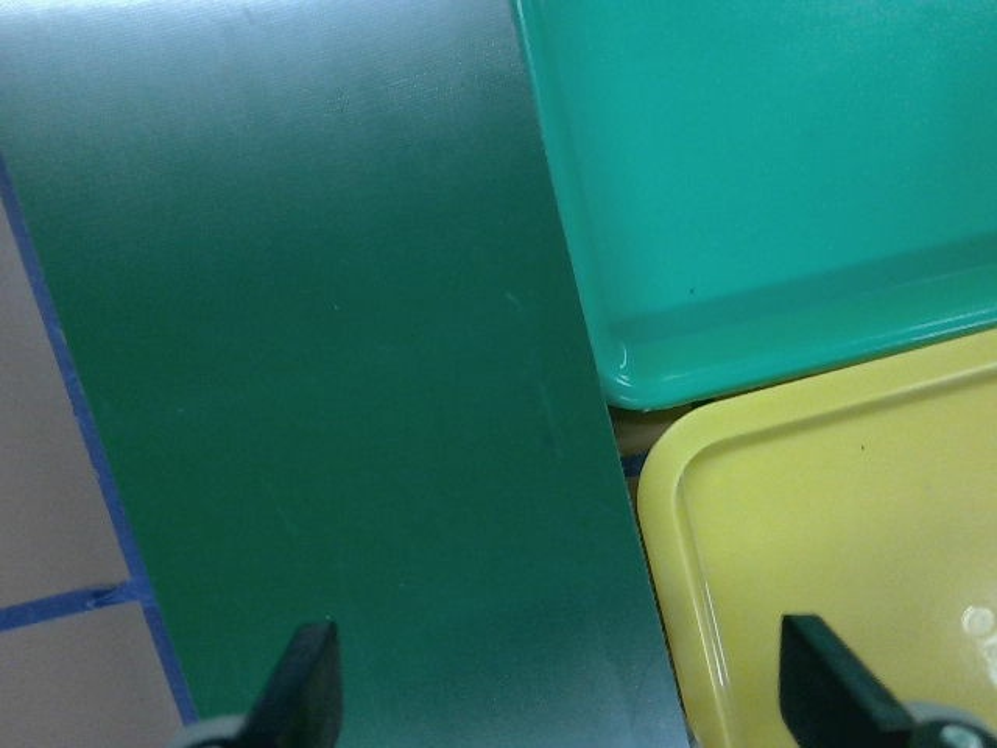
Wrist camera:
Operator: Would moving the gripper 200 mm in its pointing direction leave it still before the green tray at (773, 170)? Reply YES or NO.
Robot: NO
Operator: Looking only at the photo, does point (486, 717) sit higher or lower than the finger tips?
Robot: lower
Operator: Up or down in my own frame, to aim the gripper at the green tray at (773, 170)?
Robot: up
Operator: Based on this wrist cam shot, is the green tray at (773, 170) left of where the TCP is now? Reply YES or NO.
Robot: NO
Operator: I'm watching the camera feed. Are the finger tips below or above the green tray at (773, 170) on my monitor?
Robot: below
